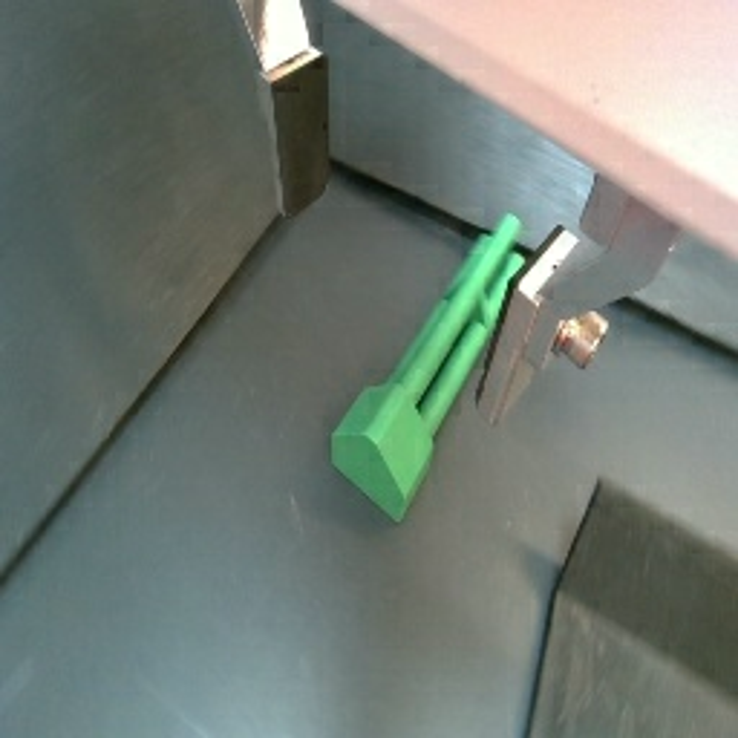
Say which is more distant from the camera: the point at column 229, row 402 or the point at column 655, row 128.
the point at column 229, row 402
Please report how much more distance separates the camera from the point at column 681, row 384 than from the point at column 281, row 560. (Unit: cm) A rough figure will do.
approximately 5 centimeters
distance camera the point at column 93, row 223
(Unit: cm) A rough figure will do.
approximately 21 centimeters
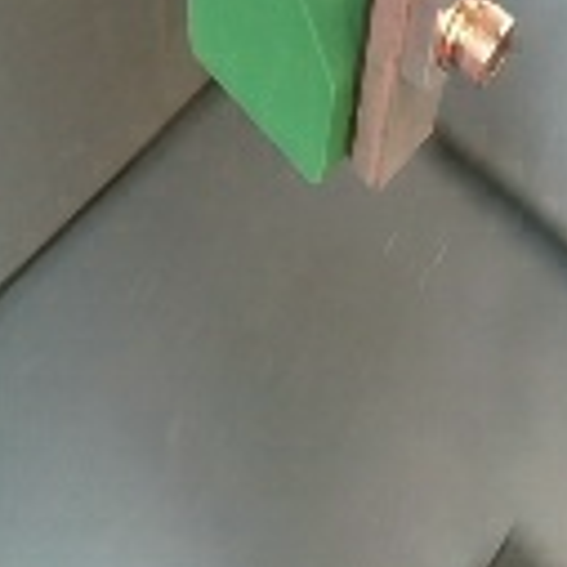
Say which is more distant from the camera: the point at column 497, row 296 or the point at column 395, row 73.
the point at column 497, row 296
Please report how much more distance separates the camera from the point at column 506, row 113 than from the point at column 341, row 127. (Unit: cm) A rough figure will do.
approximately 20 centimeters
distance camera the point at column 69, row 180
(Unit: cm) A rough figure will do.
approximately 32 centimeters
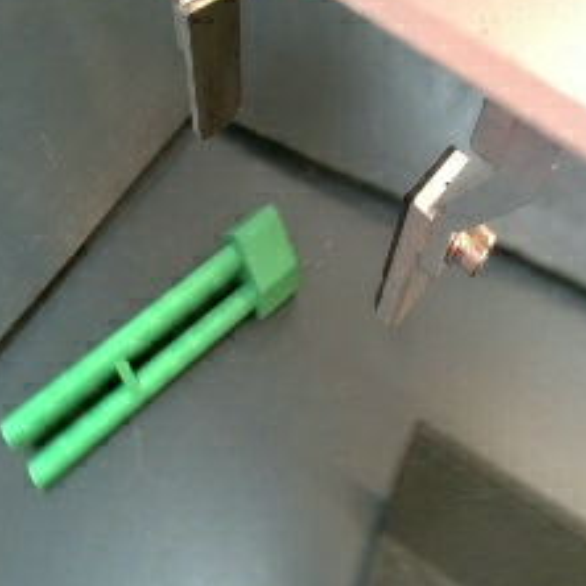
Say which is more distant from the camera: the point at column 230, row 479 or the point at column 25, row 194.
the point at column 25, row 194
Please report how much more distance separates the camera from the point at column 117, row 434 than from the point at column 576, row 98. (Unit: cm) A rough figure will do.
approximately 14 centimeters
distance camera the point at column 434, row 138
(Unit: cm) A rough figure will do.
approximately 26 centimeters
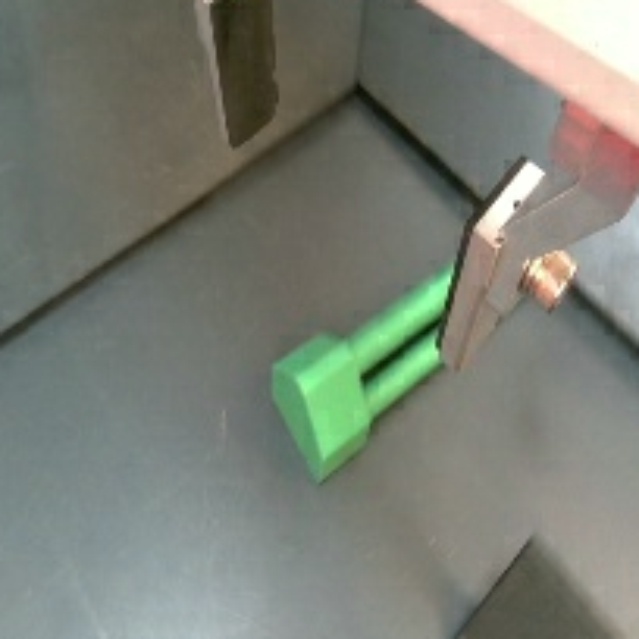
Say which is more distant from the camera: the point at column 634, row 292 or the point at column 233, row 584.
the point at column 634, row 292
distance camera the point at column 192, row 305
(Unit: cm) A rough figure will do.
approximately 25 centimeters
